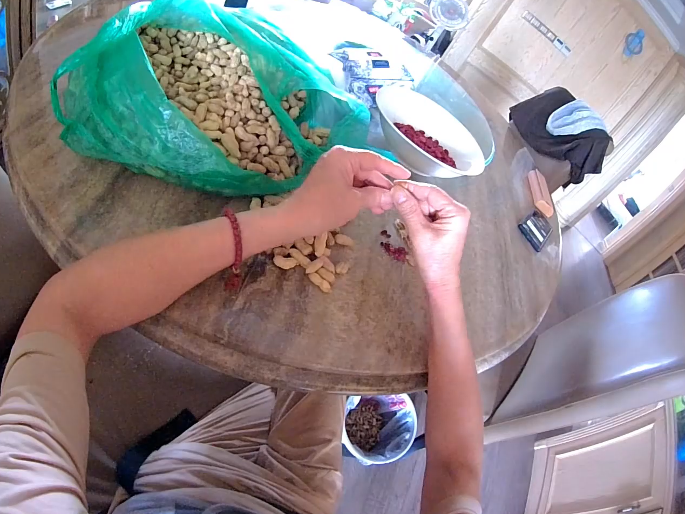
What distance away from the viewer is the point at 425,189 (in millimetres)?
325

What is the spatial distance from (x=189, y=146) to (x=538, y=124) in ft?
4.655

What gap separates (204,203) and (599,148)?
133.1 cm

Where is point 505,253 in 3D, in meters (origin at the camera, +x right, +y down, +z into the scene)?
(0.296, -0.003, 0.551)

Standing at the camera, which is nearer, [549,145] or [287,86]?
[287,86]

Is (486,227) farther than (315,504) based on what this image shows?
Yes

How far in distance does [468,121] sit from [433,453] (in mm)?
742

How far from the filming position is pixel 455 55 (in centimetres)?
207.0

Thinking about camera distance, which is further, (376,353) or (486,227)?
(486,227)

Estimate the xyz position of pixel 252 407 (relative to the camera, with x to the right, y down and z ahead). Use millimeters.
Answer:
(-144, 248, 490)

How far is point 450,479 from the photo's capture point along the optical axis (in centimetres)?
29.4

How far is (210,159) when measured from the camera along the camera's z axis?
0.298 metres

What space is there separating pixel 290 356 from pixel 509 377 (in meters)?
0.743

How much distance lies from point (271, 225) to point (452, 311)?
0.653ft

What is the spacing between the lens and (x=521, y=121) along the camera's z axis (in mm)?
1248

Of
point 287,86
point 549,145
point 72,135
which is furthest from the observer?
point 549,145

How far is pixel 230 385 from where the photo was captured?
542mm

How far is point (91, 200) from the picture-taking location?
10.88 inches

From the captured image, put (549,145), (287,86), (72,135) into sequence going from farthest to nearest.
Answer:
(549,145) > (287,86) > (72,135)

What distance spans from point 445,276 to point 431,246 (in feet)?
0.116

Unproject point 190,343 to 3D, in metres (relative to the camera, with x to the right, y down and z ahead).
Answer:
(-0.142, 0.083, 0.283)

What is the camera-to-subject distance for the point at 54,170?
0.879 ft

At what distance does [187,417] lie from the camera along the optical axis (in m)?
0.482
